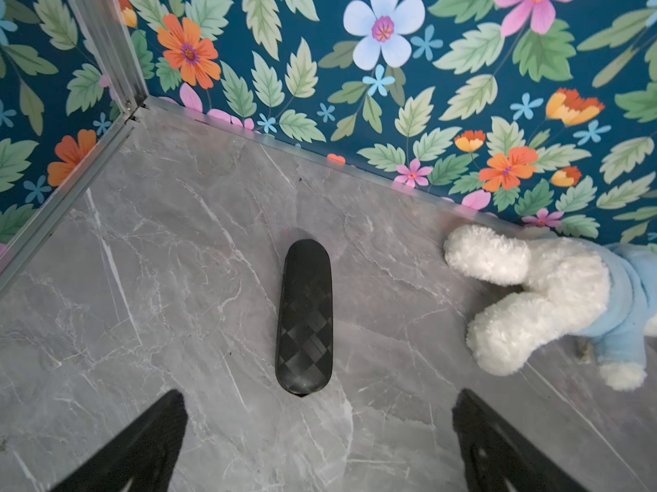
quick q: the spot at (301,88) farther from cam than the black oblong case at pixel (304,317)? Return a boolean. true
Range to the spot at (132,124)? The depth is 40.1 centimetres.
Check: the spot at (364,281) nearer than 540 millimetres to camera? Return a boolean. true
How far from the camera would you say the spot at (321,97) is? That's 38.5 centimetres.
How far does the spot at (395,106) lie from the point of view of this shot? About 37.5 centimetres from the camera.
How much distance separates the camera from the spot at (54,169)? Estimated at 35.8 centimetres.
